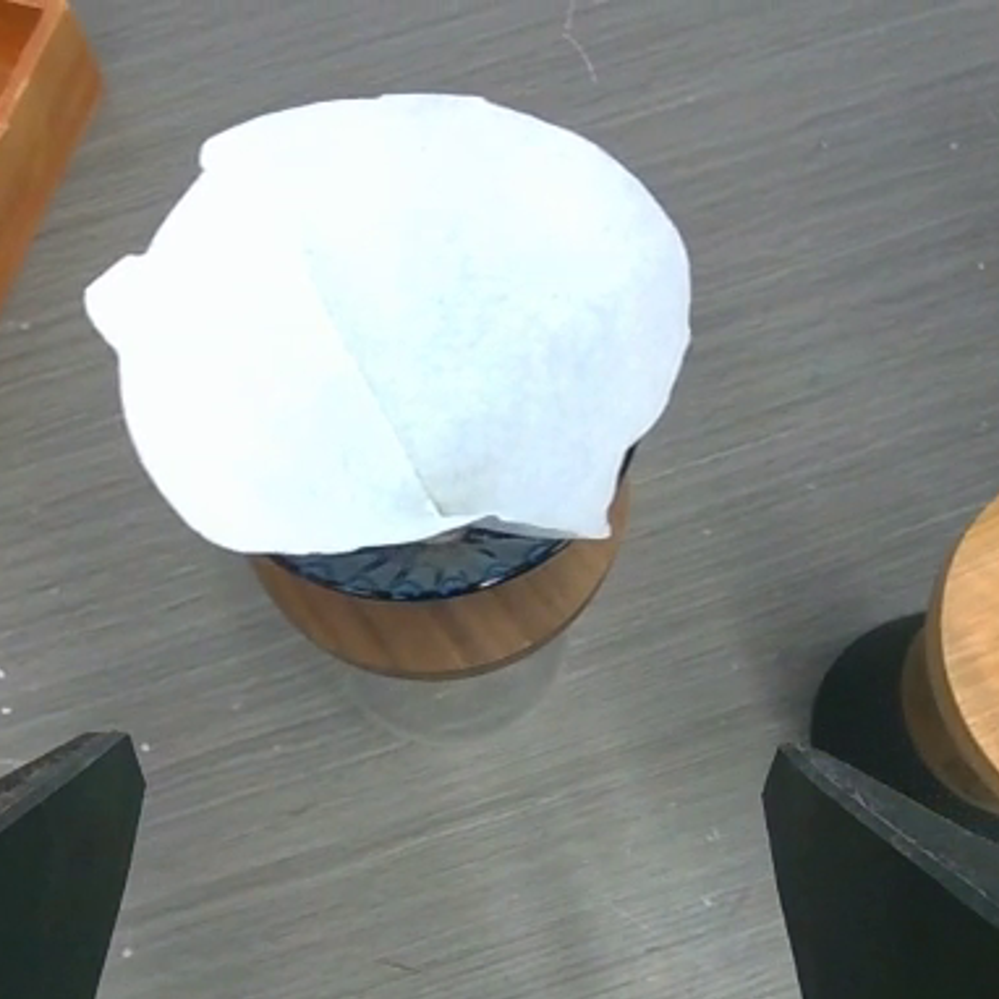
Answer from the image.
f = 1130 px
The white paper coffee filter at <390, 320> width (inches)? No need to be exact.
4 in
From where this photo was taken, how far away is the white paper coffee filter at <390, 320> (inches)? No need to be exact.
8 in
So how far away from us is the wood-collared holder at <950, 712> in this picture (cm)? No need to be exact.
27 cm
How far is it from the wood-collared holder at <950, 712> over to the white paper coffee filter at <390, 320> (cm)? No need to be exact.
16 cm
